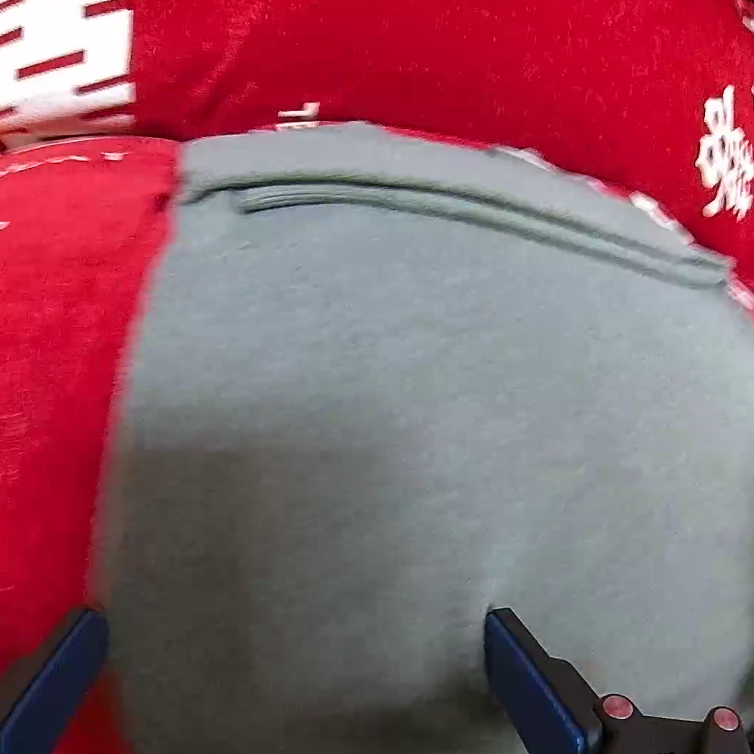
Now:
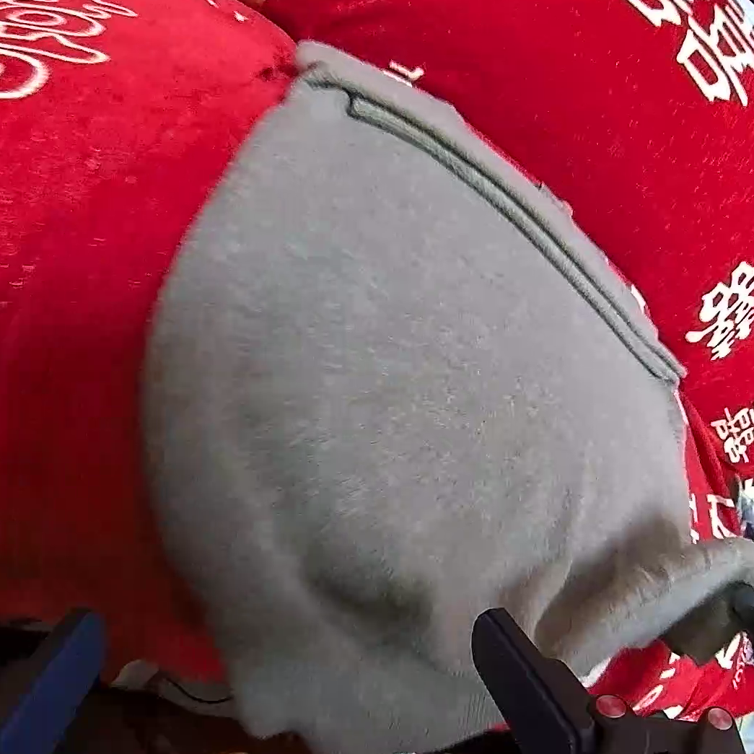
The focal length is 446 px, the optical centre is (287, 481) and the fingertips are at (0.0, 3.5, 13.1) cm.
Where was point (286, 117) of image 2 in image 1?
[172, 262]
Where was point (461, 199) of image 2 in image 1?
[400, 234]
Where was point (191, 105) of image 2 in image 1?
[88, 303]
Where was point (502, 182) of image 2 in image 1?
[438, 183]
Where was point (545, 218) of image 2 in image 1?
[505, 196]
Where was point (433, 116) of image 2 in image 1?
[332, 159]
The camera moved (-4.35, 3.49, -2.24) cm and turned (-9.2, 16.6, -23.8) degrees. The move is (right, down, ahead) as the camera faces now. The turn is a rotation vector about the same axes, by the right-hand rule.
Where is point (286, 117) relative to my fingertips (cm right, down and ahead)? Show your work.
Match in image 1: (172, 262)
Lens distortion: significant, but it mostly cancels in the depth
Corrected for the turn = (172, 262) rotated by (9.2, -16.6, 23.8) degrees = (144, 72)
Disparity in x = 144 - 286 = -142 px
Pixels from centre = 144 - 287 = -143 px
Depth = (focal length · move right - pixels from centre · move ahead) / disparity = (446 · (-4.35) - (-143) · (-2.24)) / (-142) = (-1940.1 - 320.32) / (-142) = -2260.42 / (-142) = 15.9 cm
Right of the camera ≈ 0.0 cm
Down from the camera ≈ -17.2 cm
Offset = (right, down, depth) - fingertips = (0.0, -17.2, 15.9) - (0.0, 3.5, 13.1) = (0.0, -20.7, 2.8) cm
Is that point where the fingertips would close? no
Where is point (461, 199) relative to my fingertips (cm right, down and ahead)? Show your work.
Match in image 1: (400, 234)
Lens distortion: too large to triangulate
Depth ≈ 19.0 cm
Right of the camera ≈ 9.3 cm
Down from the camera ≈ -15.0 cm
Offset = (right, down, depth) - fingertips = (9.3, -15.0, 19.0) - (0.0, 3.5, 13.1) = (9.3, -18.5, 5.9) cm
Is that point where the fingertips would close? no
